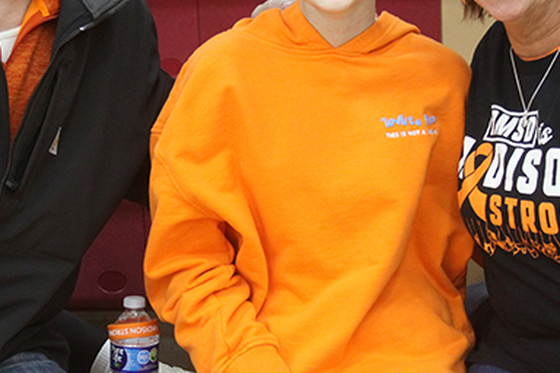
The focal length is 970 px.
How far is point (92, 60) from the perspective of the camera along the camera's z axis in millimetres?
1426

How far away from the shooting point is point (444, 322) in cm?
139

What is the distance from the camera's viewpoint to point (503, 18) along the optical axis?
1.29m

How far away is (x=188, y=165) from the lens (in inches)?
52.4

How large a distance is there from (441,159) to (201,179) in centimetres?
34

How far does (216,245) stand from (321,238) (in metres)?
0.15

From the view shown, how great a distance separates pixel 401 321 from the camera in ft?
4.45

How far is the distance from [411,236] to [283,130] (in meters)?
0.24

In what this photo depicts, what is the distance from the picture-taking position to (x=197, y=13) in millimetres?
1984

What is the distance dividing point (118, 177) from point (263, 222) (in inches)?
9.4

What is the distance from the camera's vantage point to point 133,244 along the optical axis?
188 centimetres

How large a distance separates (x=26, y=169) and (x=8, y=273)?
0.49ft

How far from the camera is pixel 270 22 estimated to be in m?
1.40

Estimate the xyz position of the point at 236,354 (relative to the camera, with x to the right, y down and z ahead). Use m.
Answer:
(-0.06, 0.22, 1.30)

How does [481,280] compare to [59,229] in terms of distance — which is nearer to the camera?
[59,229]

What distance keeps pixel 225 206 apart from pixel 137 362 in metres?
0.38

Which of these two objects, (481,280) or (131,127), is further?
(481,280)

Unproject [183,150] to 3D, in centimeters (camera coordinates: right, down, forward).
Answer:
(-13, -5, 133)

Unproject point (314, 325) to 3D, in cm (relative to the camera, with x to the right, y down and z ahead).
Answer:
(5, 19, 133)

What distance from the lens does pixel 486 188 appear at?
1308mm

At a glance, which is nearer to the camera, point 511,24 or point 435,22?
point 511,24
